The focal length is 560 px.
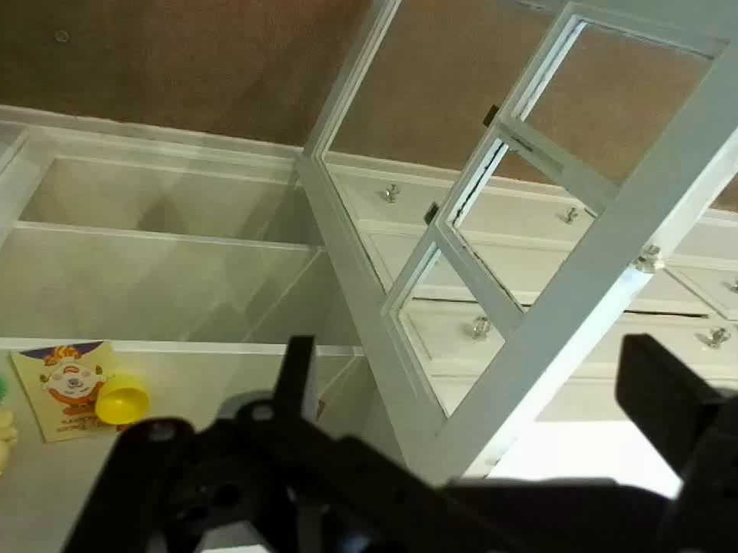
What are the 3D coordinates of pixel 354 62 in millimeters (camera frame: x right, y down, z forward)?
(-28, -403, 1063)

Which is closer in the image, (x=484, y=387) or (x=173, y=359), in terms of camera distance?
(x=484, y=387)

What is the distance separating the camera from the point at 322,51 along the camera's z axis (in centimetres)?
118.0

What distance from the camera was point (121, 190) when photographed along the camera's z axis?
44.49 inches

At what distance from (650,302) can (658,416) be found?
0.953 metres

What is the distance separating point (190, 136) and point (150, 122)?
0.274 ft

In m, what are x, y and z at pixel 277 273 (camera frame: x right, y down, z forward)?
(-0.159, -0.006, 0.981)

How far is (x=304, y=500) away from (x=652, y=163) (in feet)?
1.285

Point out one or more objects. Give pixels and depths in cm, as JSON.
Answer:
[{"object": "yellow printed card", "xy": [68, 391], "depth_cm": 66.5}]

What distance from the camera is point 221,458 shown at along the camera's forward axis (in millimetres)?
110

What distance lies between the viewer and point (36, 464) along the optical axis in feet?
2.334

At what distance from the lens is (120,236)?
2.885 ft

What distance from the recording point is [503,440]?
46.3cm

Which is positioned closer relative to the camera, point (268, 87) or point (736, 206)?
point (268, 87)

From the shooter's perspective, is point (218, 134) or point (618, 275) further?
point (218, 134)

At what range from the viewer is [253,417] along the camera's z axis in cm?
11.4

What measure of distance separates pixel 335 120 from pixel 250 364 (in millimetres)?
577

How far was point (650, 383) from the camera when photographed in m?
0.142
